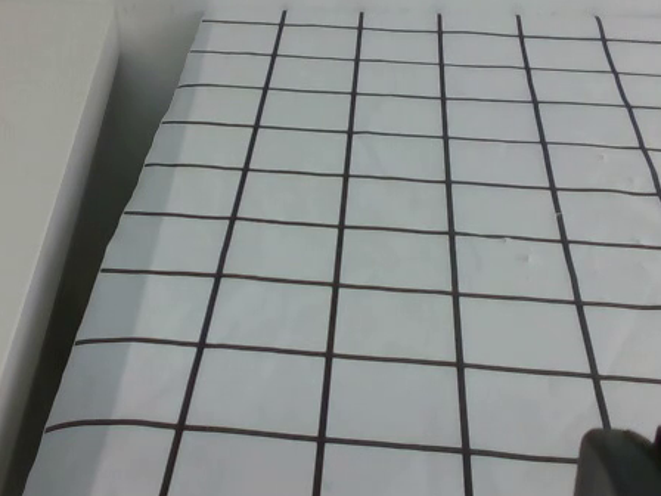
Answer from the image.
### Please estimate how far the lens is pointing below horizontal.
39°.

